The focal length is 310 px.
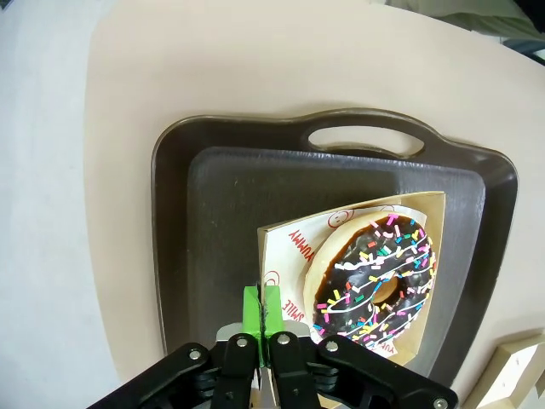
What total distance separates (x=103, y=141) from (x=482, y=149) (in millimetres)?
294

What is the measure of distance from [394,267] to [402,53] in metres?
0.162

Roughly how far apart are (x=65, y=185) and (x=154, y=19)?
1.145 m

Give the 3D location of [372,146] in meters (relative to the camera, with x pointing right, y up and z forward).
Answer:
(0.073, 0.046, 0.214)

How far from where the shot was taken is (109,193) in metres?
0.221

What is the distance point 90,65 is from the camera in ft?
0.644

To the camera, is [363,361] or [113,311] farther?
[113,311]

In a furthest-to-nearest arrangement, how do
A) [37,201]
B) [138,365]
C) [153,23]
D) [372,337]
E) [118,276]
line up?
[37,201]
[138,365]
[118,276]
[153,23]
[372,337]

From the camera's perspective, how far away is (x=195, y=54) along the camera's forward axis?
20.0 cm

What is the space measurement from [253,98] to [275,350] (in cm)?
17.0

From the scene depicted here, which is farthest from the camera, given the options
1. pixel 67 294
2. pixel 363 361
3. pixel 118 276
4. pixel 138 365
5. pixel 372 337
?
pixel 67 294

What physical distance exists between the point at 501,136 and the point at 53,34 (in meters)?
1.460

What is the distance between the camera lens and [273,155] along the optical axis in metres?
0.216

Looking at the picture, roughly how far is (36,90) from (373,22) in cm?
134.7

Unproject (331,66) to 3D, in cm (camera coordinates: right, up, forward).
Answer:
(4.3, 10.4, 20.5)

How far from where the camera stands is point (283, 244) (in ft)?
0.501

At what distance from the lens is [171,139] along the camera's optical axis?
19.0cm

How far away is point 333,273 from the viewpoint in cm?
15.4

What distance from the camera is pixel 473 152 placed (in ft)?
0.650

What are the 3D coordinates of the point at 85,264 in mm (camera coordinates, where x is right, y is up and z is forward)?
(-799, -239, 1141)

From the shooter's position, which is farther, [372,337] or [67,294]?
[67,294]

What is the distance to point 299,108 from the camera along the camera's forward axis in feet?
0.695

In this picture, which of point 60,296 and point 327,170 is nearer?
point 327,170
